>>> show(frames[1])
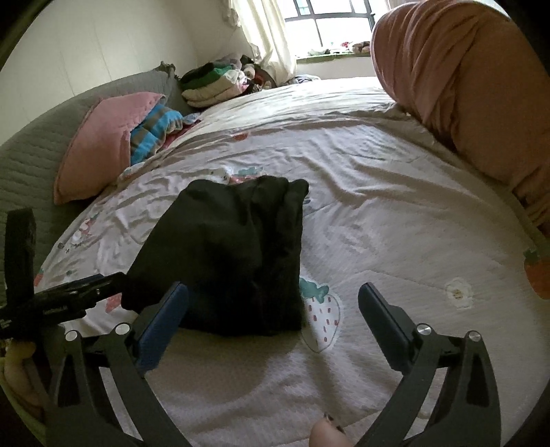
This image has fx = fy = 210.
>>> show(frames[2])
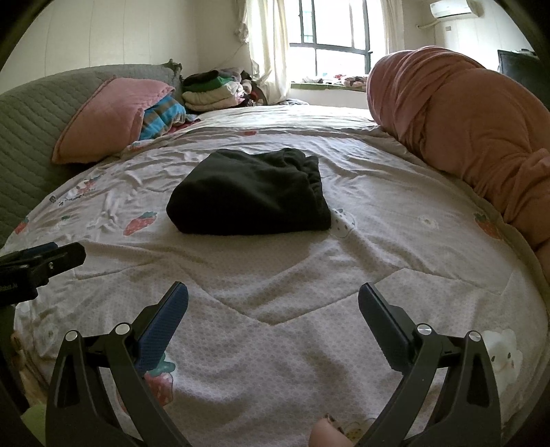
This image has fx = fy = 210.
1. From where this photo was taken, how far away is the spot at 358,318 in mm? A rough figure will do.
146 millimeters
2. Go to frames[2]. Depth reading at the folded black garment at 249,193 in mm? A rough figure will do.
231 millimeters
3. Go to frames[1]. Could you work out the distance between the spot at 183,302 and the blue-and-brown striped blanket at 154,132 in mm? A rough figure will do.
907 millimeters
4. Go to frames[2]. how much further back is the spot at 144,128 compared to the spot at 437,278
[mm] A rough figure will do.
511 millimeters
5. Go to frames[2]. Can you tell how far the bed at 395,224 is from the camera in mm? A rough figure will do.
243 millimeters
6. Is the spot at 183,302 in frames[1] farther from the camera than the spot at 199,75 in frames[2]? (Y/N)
N
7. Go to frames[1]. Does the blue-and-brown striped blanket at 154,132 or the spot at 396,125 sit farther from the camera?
the blue-and-brown striped blanket at 154,132
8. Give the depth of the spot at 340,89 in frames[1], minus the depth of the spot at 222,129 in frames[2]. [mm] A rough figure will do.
147 millimeters
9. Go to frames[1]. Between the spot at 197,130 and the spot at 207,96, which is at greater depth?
the spot at 207,96
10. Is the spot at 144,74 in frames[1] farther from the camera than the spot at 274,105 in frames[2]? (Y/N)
N
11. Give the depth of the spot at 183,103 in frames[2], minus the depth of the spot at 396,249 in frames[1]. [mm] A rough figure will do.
1372 millimeters
